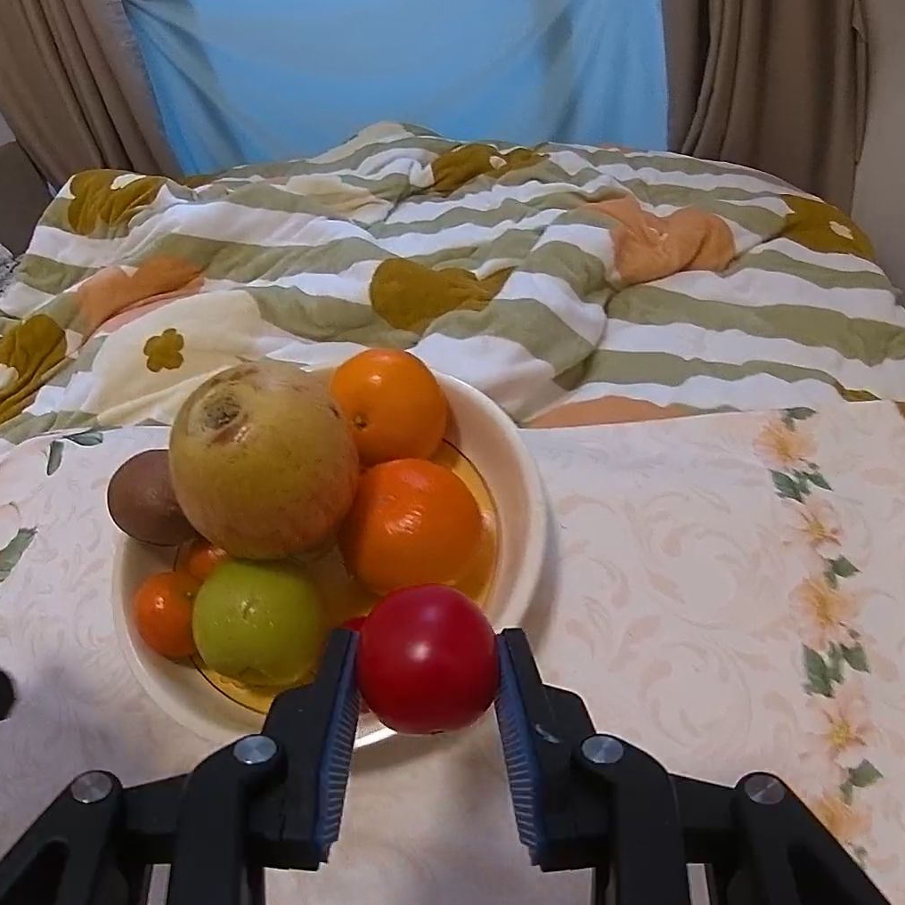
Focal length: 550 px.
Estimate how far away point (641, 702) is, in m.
0.20
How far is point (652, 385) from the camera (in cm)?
52.2
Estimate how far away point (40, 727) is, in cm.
22.7
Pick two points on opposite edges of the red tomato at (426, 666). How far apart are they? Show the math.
Real span: about 3.2 cm
Edge pixels: (414, 587), (436, 733)
Apparent span = sqrt((436 - 414)^2 + (733 - 587)^2) = 148 px
